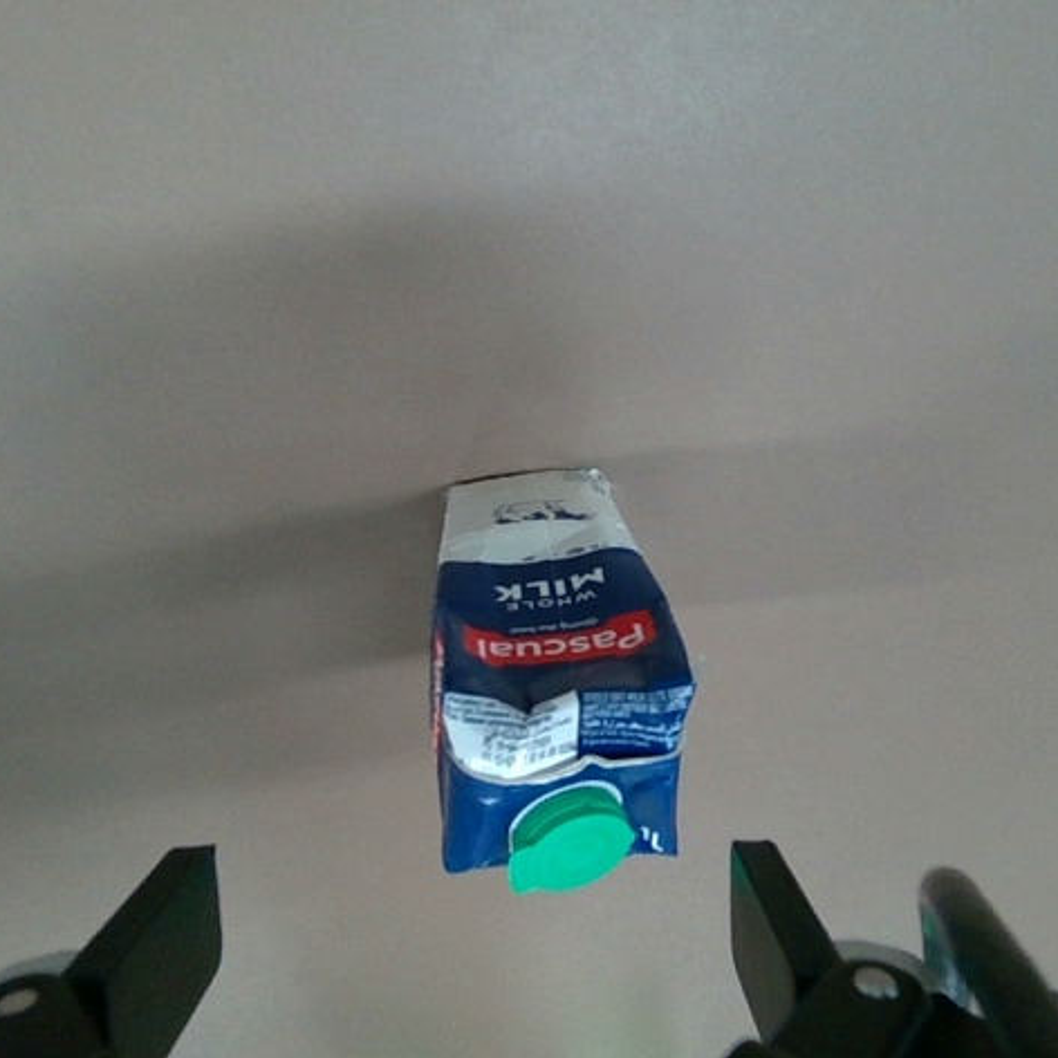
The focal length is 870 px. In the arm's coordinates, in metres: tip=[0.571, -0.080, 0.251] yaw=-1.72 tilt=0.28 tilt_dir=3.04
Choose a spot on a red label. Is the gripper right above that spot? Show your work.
Red label: at (624, 633)
Spot straight below the gripper: (482, 683)
Error right in the image ≈ 0.040 m
Error up in the image ≈ -0.002 m
Image right, in the arm's axes = (cos(yaw), sin(yaw)) = (cos(-1.72), sin(-1.72)) = (-0.149, -0.989)
Image up, in the arm's axes = (-sin(yaw), cos(yaw)) = (0.989, -0.149)
Move = error right · image right + error up · image up = 0.040 · (-0.149, -0.989) + (-0.002) · (0.989, -0.149) = (-0.008, -0.039) m
Target = tip + move = (0.571, -0.080) + (-0.008, -0.039) = (0.563, -0.119) m
Length of the move = √((-0.008)² + (-0.039)²) = 0.040 m
Lined up (within 0.02 m)? 0.040 ≥ 0.02, so no
